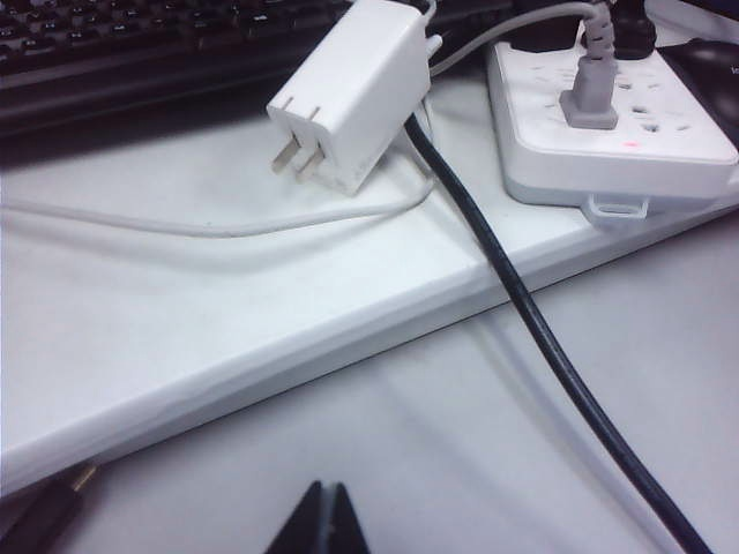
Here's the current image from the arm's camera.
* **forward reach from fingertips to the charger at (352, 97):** 14.1 cm.
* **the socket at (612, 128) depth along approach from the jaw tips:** 16.0 cm.
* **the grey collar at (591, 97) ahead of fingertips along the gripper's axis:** 16.3 cm.
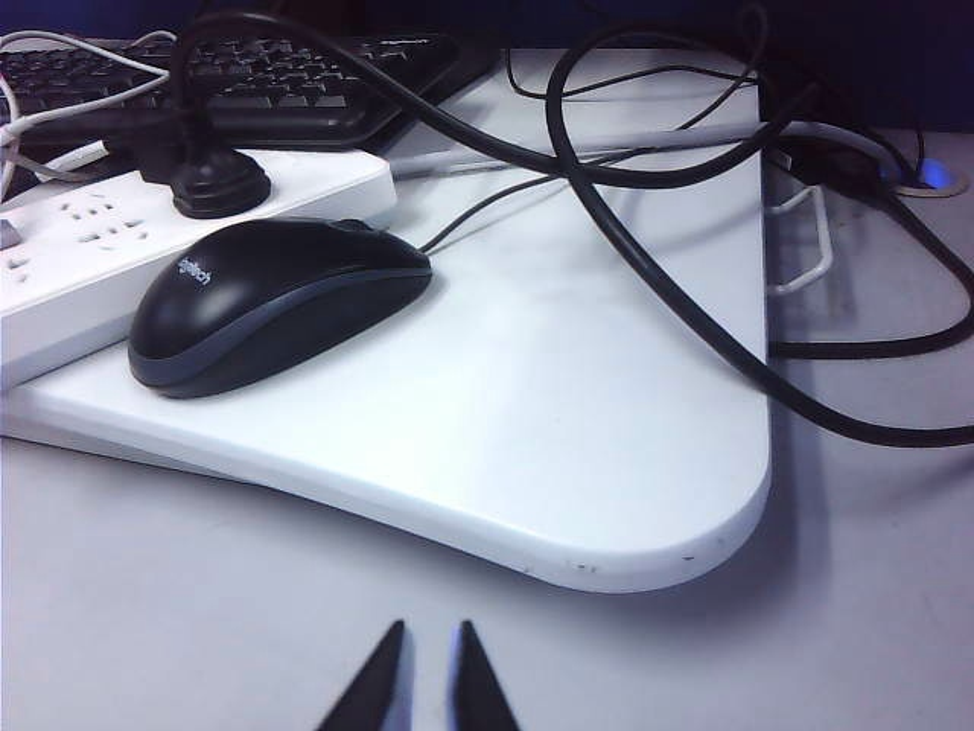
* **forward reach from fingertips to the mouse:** 14.0 cm.
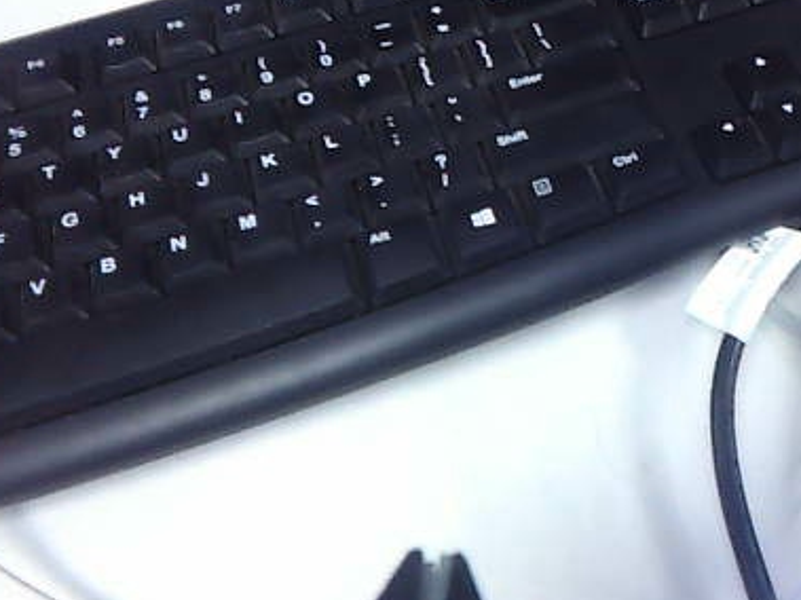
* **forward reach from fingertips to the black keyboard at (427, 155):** 17.9 cm.
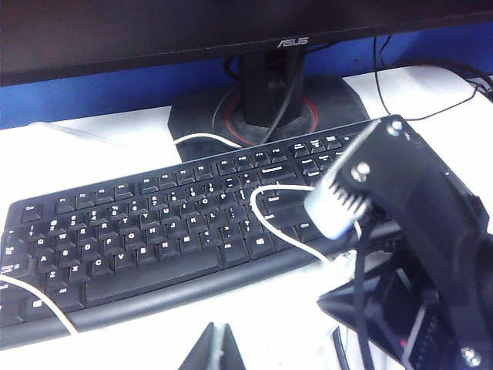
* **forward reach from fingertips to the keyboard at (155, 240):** 18.6 cm.
